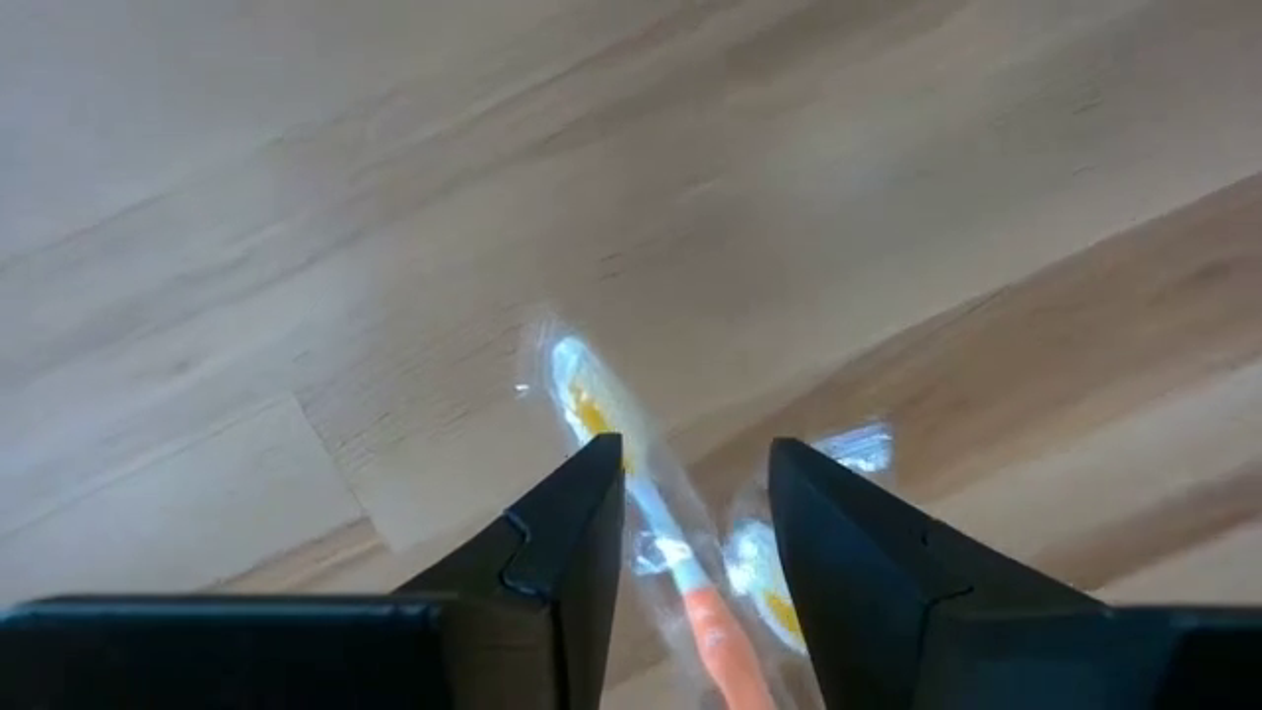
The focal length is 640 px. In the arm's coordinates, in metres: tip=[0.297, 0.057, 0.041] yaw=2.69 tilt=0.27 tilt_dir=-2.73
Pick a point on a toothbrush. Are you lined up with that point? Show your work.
Toothbrush: at (594, 403)
Going straight down, the gripper lands at: (653, 424)
Error right in the picture ≈ -0.012 m
Error up in the picture ≈ 0.005 m
Picture right, in the arm's axes = (cos(yaw), sin(yaw)) = (cos(2.69), sin(2.69)) = (-0.900, 0.436)
Picture up, in the arm's axes = (-sin(yaw), cos(yaw)) = (-0.436, -0.900)
Move = error right × picture right + error up × picture up = -0.012 × (-0.900, 0.436) + 0.005 × (-0.436, -0.900) = (0.009, -0.010) m
New position = tip + move = (0.297, 0.057) + (0.009, -0.010) = (0.306, 0.047) m
Distance to move = √(0.009² + (-0.010)²) = 0.013 m
Lined up (within 0.02 m)? 0.013 < 0.02, so yes
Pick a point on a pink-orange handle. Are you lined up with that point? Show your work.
Pink-orange handle: at (730, 659)
Going straight down, the gripper lands at: (653, 424)
Error right in the picture ≈ 0.021 m
Error up in the picture ≈ -0.061 m
Picture right, in the arm's axes = (cos(yaw), sin(yaw)) = (cos(2.69), sin(2.69)) = (-0.900, 0.436)
Picture up, in the arm's axes = (-sin(yaw), cos(yaw)) = (-0.436, -0.900)
Move = error right × picture right + error up × picture up = 0.021 × (-0.900, 0.436) + (-0.061) × (-0.436, -0.900) = (0.008, 0.064) m
New position = tip + move = (0.297, 0.057) + (0.008, 0.064) = (0.305, 0.121) m
Distance to move = √(0.008² + 0.064²) = 0.064 m
Lined up (within 0.02 m)? 0.064 ≥ 0.02, so no
